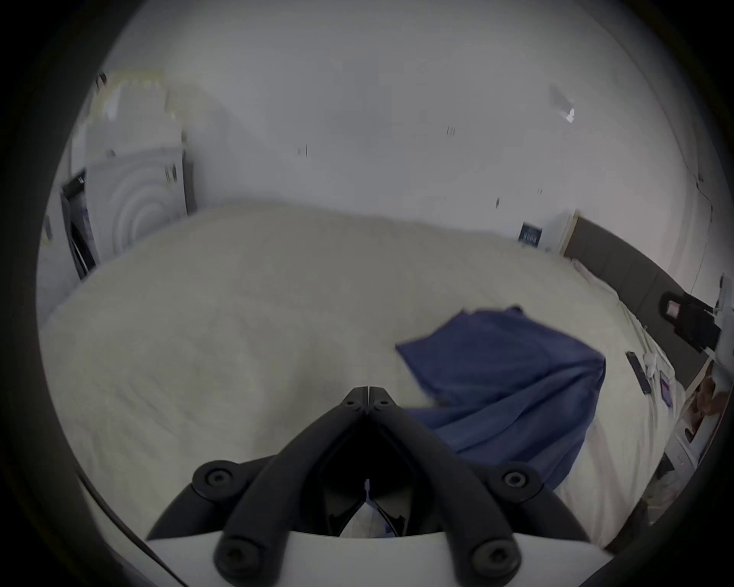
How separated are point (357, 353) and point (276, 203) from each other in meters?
0.92

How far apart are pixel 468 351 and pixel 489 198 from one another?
0.99m

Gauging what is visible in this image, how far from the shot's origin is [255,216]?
27.19 inches

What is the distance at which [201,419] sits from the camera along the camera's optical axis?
15.0 centimetres

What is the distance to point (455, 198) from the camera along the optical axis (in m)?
0.93

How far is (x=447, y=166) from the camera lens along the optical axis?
0.85 m

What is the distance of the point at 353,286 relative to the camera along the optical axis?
1.257 ft

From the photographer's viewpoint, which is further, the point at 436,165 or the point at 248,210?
the point at 436,165

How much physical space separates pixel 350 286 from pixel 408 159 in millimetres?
771

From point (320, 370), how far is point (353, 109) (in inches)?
39.17

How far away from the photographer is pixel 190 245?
443 millimetres

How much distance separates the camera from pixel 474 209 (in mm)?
961

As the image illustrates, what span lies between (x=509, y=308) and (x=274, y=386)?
424mm

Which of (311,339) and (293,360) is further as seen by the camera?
(311,339)

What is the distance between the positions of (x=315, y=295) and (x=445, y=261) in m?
0.37

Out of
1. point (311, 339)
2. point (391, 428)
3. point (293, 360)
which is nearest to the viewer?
point (391, 428)

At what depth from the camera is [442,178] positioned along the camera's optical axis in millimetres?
882

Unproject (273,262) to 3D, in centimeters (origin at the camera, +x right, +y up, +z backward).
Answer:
(-19.5, 6.6, -41.9)

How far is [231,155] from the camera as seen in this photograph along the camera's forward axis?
76.9 cm

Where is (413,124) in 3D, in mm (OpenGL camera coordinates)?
(199, 742, -745)

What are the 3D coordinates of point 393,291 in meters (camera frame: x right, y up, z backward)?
(0.047, 0.005, -0.386)

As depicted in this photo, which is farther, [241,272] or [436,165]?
[436,165]

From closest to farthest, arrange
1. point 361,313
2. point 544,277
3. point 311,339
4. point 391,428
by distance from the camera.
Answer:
point 391,428, point 311,339, point 361,313, point 544,277
